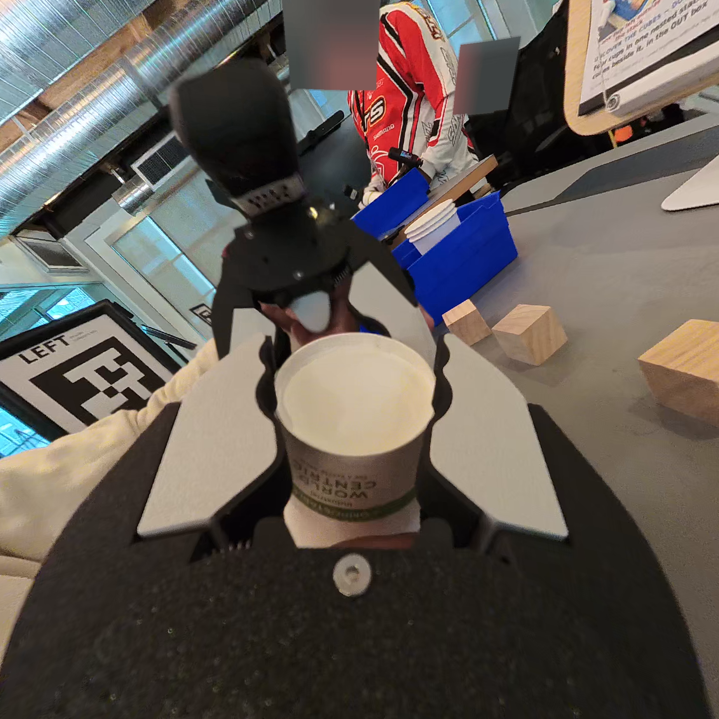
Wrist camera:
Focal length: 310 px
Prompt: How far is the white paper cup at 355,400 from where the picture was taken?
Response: approximately 0.110 m

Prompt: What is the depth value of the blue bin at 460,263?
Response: approximately 0.464 m

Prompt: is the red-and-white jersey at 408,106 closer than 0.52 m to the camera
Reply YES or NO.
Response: NO

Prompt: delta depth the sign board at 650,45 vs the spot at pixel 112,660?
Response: approximately 0.227 m

